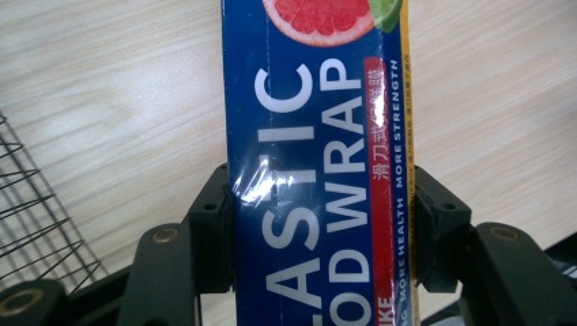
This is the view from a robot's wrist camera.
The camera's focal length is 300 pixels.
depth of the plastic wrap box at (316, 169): 8 cm
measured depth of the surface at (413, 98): 22 cm
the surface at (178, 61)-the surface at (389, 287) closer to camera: the surface at (389, 287)
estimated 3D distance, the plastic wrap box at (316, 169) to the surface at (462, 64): 21 cm
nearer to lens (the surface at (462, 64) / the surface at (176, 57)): the surface at (176, 57)
